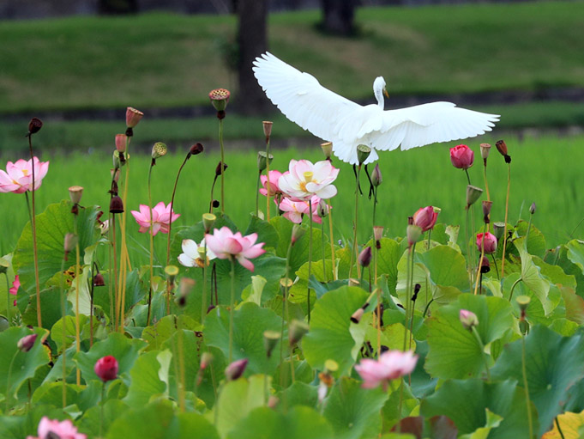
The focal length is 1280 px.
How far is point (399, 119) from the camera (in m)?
4.679
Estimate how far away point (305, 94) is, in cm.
493.6
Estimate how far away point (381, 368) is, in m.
3.060
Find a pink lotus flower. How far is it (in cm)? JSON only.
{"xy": [20, 176], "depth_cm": 427.0}
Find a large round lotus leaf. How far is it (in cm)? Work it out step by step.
Pixel: (51, 244)
Endpoints: (17, 302), (93, 206)
Apparent size = √((93 - 17)² + (302 - 206)²) = 122 px
Actual size ≈ 43.9 cm
Distance from the camera = focal length × actual size / apparent size = 1280 × 43.9 / 122 = 460.6 cm
